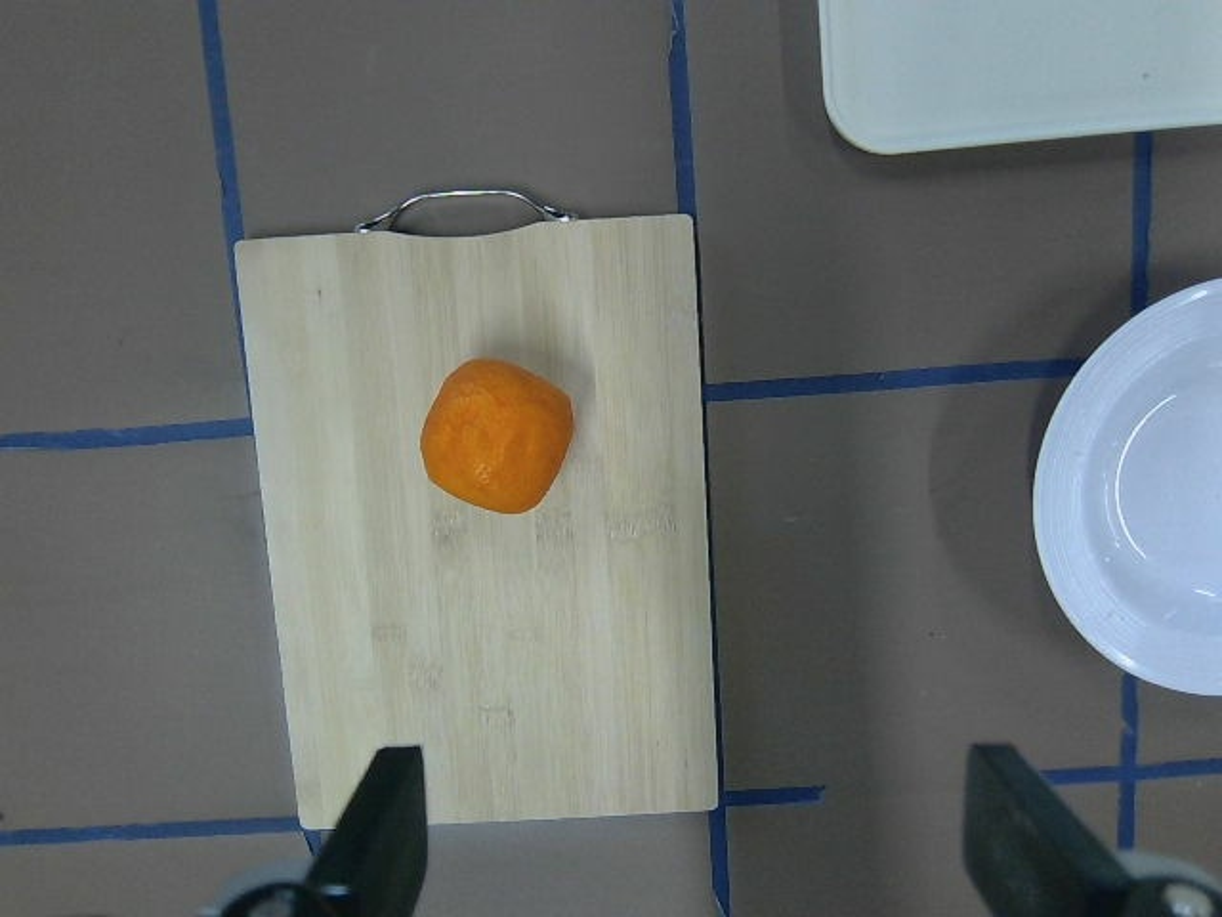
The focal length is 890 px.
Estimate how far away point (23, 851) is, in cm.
52.8
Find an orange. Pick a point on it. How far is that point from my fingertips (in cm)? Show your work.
Where the fingertips would meet: at (684, 779), depth: about 16.0 cm
Orange: at (497, 434), depth: about 40.7 cm
Forward = object depth - fingertip depth = 40.7 - 16.0 = 24.7 cm
Right of the fingertips: about -6.7 cm
Down from the fingertips: about -7.0 cm
Distance = sqrt(forward^2 + right^2 + down^2) = sqrt(24.7^2 + (-6.7)^2 + (-7.0)^2) = 26.5 cm
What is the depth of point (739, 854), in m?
0.523
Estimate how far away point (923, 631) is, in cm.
50.3
